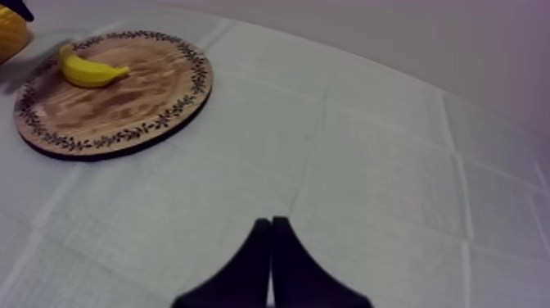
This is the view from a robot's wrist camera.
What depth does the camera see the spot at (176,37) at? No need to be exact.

50 cm

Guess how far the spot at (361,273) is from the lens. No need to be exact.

28 cm

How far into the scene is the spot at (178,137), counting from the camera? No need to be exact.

35 cm

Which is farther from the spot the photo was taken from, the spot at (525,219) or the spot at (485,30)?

The spot at (485,30)

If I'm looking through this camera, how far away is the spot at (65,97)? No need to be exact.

35 cm

